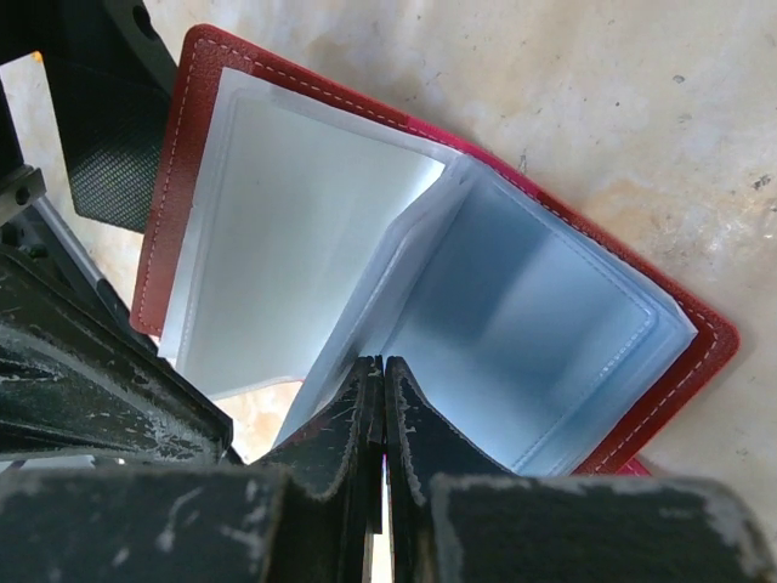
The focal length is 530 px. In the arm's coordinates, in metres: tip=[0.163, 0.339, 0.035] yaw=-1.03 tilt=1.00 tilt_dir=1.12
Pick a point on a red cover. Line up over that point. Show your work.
Red cover: pixel (216, 51)
Going straight down, the gripper lands at: (383, 367)
Gap right in the image ≈ -0.021 m
Gap up in the image ≈ 0.081 m
Image right, in the arm's axes = (cos(yaw), sin(yaw)) = (cos(-1.03), sin(-1.03)) = (0.515, -0.857)
Image up, in the arm's axes = (-sin(yaw), cos(yaw)) = (0.857, 0.515)
Move = gap right * image right + gap up * image up = -0.021 * (0.515, -0.857) + 0.081 * (0.857, 0.515) = (0.059, 0.060) m
Goal = tip + move = (0.163, 0.339) + (0.059, 0.060) = (0.222, 0.399) m
Length of the move = sqrt(0.059^2 + 0.060^2) = 0.084 m
Lined up before moving (within 0.02 m)? 0.084 >= 0.02, so no
